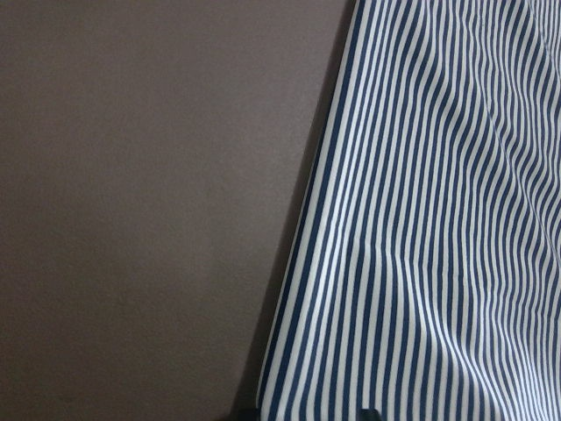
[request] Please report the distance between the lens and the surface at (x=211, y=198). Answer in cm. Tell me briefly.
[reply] It's about 16 centimeters away.
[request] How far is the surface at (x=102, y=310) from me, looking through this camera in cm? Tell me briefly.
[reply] The depth is 14 centimeters.
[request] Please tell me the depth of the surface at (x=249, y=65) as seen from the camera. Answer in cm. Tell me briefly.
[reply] 18 centimeters or so.
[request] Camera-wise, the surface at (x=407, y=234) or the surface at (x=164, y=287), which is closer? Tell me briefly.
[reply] The surface at (x=164, y=287) sits closer.
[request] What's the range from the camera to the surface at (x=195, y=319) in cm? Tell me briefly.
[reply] Around 15 centimeters.
